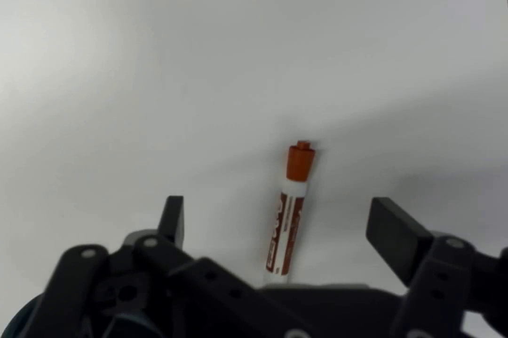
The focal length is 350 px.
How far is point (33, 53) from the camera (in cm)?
24.5
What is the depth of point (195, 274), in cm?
9.2
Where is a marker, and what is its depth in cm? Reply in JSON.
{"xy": [302, 154], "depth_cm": 24.9}
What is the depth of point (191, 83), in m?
0.247
